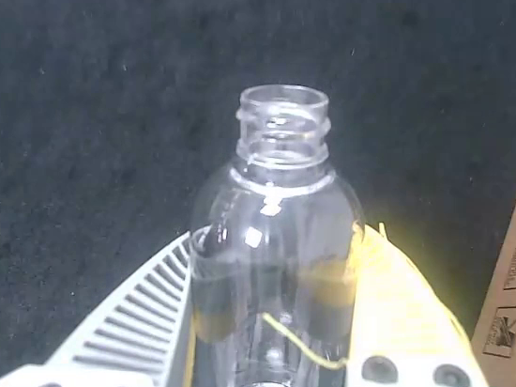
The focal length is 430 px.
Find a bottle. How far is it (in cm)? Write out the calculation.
Pixel: (277, 224)
Opposite edges: (189, 246), (351, 246)
Size in the image = 351 - 189 = 162 px
True size ~ 3.9 cm
Depth = focal length * true size / size in the image = 430 * 3.9 / 162 = 10.4 cm
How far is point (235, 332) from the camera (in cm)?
9.9
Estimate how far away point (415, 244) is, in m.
0.220
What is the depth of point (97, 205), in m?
0.216
